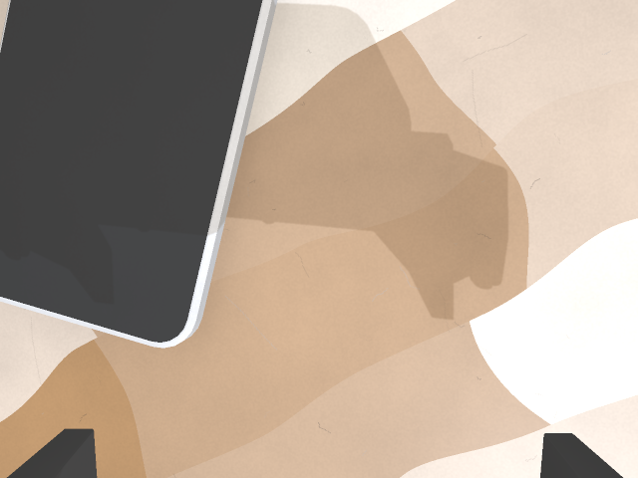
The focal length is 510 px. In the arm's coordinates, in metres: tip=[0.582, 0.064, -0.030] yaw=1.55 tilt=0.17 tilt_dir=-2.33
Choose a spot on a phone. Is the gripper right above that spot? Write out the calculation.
Phone: pixel (123, 155)
Spot straight below the gripper: (340, 386)
Error right in the image ≈ -0.061 m
Error up in the image ≈ 0.066 m
Image right, in the arm's axes = (cos(yaw), sin(yaw)) = (cos(1.55), sin(1.55)) = (0.021, 1.000)
Image up, in the arm's axes = (-sin(yaw), cos(yaw)) = (-1.000, 0.021)
Move = error right × image right + error up × image up = -0.061 × (0.021, 1.000) + 0.066 × (-1.000, 0.021) = (-0.067, -0.060) m
New position = tip + move = (0.582, 0.064) + (-0.067, -0.060) = (0.515, 0.004) m
Distance to move = √((-0.067)² + (-0.060)²) = 0.090 m
Lined up (within 0.02 m)? 0.090 ≥ 0.02, so no
